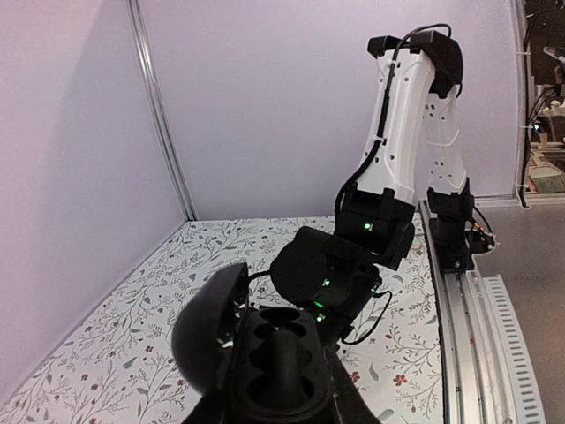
depth reading for the point at [291, 160]: 826 millimetres
depth of the point at [230, 278]: 98 millimetres
line length the point at [276, 143] to the point at [147, 405]: 687 millimetres
farther target (the point at [276, 143], the point at [417, 315]): the point at [276, 143]
the point at [147, 405] vs the point at [448, 306] closest: the point at [147, 405]
the point at [380, 40] range from camera: 320 millimetres
